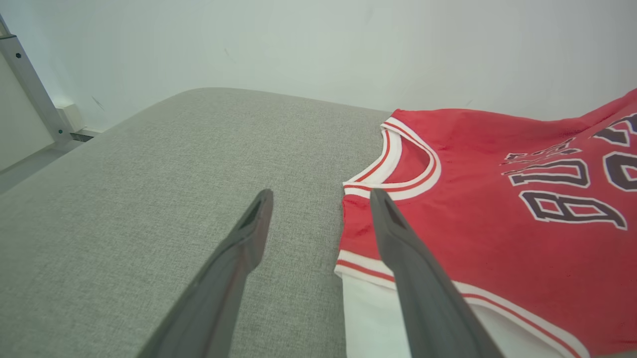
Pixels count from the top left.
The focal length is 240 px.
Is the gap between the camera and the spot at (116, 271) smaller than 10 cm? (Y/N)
N
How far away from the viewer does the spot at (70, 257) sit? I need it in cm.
roughly 16.6 cm
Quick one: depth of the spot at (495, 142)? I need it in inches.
roughly 11.0 in
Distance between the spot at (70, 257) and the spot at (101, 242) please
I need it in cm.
roughly 2.1 cm
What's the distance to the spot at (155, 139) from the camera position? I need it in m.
roughly 0.285 m
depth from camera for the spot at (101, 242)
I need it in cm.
roughly 17.7 cm
